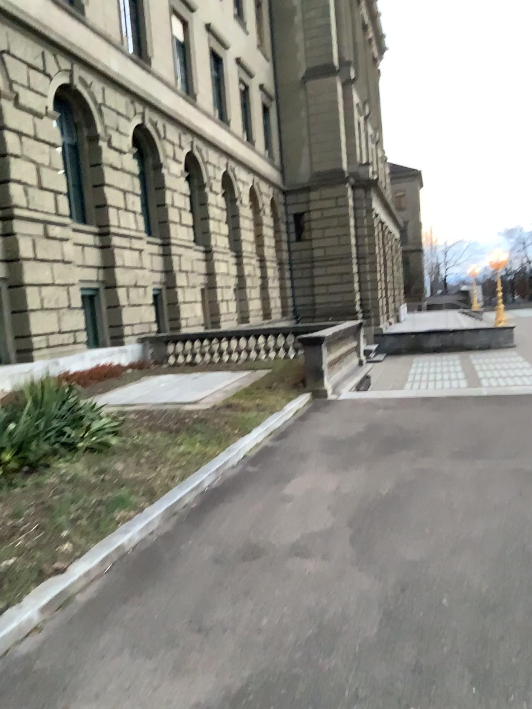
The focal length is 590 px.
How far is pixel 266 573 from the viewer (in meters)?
3.44

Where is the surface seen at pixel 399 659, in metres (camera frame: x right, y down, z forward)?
(0.58, 1.35, 2.55)

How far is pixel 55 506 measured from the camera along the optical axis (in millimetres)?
4449

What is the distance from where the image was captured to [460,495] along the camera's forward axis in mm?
4582

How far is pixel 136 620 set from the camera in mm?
3008

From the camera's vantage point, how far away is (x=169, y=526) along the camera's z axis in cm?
437

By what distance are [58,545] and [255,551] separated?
4.21 ft

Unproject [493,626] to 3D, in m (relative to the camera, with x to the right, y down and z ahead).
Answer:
(1.07, 1.31, 2.76)

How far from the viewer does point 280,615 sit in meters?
2.96

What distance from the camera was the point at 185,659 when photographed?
264cm

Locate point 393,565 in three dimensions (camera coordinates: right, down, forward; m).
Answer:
(0.75, 1.28, 3.44)

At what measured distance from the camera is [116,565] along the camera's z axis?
371cm

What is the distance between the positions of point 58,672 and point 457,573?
2110 millimetres

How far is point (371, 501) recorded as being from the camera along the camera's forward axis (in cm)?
462
